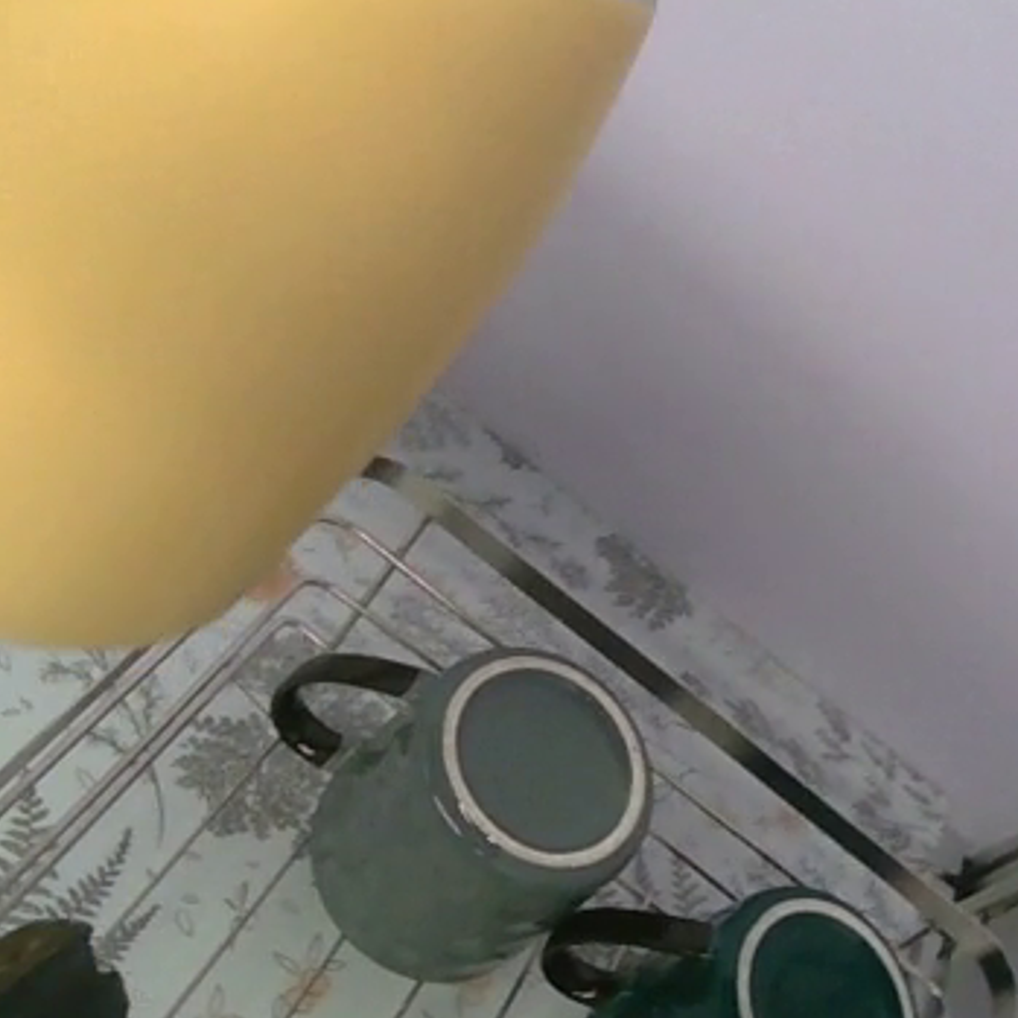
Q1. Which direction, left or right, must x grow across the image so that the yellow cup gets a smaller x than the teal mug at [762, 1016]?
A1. right

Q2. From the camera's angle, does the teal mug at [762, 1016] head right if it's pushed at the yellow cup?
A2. no

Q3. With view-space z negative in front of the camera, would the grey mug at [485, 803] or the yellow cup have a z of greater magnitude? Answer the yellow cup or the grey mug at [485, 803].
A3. the grey mug

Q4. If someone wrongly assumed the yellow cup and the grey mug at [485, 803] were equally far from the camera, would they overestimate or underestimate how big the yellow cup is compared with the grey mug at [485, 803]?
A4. overestimate

